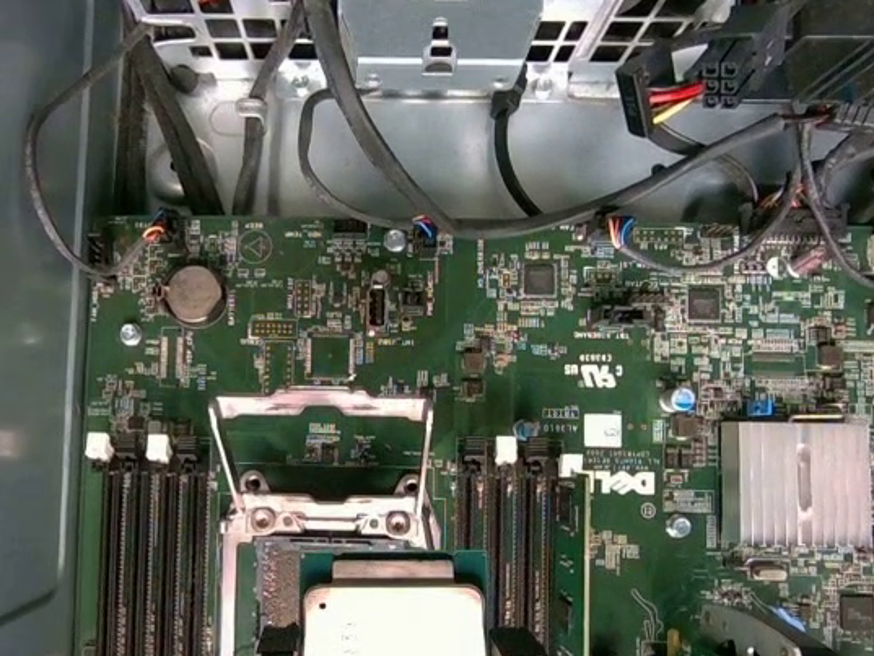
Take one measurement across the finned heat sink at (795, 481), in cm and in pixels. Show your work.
Physical size ≈ 4.1 cm
Edge pixels: (794, 421), (797, 545)
Size in pixels = sqrt((797 - 794)^2 + (545 - 421)^2) = 124 px
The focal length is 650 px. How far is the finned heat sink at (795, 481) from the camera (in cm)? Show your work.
Distance from the camera = focal length * physical size / size in pixels = 650 * 4.1 / 124 = 21.5 cm
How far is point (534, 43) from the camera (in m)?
0.23
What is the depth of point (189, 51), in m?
0.24
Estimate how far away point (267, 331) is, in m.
0.23
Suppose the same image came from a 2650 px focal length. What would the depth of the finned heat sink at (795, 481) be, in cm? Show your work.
Distance from the camera = focal length * physical size / size in pixels = 2650 * 4.1 / 124 = 87.6 cm
